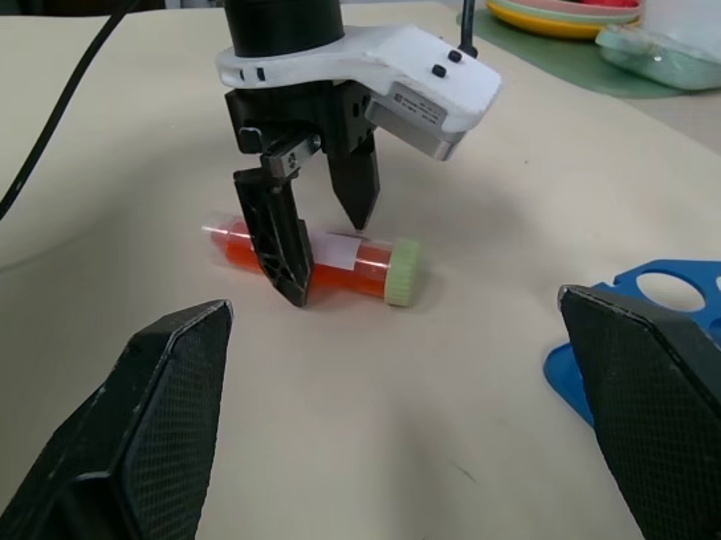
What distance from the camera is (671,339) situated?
0.072 meters

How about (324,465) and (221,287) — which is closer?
(324,465)

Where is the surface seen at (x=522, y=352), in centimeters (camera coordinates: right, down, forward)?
(7.4, 3.8, 24.3)

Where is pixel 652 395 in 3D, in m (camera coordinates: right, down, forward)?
(0.040, 0.017, 0.072)

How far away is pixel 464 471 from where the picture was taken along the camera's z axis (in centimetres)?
19.3

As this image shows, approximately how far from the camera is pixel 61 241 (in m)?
0.279

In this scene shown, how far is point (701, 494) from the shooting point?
6.3cm

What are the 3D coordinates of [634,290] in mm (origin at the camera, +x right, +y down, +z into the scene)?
(113, 9, 221)

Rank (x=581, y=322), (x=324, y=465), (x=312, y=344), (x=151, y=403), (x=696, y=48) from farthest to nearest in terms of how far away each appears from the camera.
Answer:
1. (x=696, y=48)
2. (x=312, y=344)
3. (x=324, y=465)
4. (x=581, y=322)
5. (x=151, y=403)

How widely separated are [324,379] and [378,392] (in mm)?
24

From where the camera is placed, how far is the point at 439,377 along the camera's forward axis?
22.7cm

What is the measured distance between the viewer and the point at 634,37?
52.6cm

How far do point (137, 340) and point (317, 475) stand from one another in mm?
131

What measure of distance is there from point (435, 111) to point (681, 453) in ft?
0.541

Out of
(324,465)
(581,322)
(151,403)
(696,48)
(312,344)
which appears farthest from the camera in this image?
(696,48)

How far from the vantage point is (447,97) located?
20.0 cm

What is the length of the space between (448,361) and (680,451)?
0.556 feet

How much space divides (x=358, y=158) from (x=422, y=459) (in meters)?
0.149

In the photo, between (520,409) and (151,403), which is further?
(520,409)

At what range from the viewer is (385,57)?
201 mm

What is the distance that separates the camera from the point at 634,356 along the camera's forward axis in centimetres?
7.7

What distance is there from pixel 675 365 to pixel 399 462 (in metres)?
0.141

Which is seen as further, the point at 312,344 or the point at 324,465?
the point at 312,344
